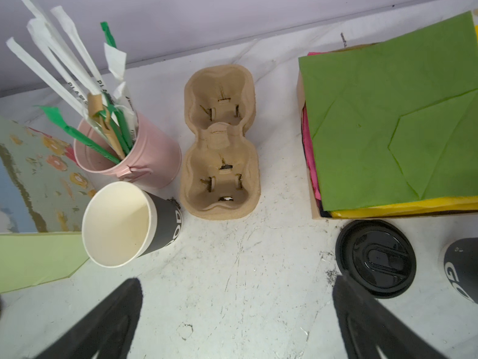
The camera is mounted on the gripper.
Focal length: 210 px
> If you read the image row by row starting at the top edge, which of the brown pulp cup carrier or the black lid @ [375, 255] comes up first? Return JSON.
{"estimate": "the brown pulp cup carrier"}
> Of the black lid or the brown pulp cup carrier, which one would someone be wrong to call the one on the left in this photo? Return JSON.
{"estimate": "the black lid"}
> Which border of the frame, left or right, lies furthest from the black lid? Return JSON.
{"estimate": "left"}
